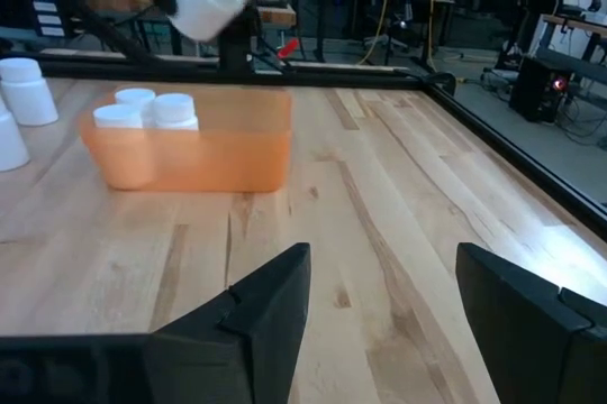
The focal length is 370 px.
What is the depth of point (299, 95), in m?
0.636
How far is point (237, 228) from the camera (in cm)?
32.2
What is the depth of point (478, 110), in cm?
324.8
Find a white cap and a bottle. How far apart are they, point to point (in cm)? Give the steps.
White cap: pixel (173, 106), depth: about 35.9 cm
Bottle: pixel (30, 102), depth: about 42.4 cm
Gap in the image plane: about 20.2 cm
Depth gap = 42.4 - 35.9 = 6.5 cm
Total distance = sqrt(gap in the image plane^2 + depth gap^2) = sqrt(20.2^2 + 6.5^2) = 21.2 cm
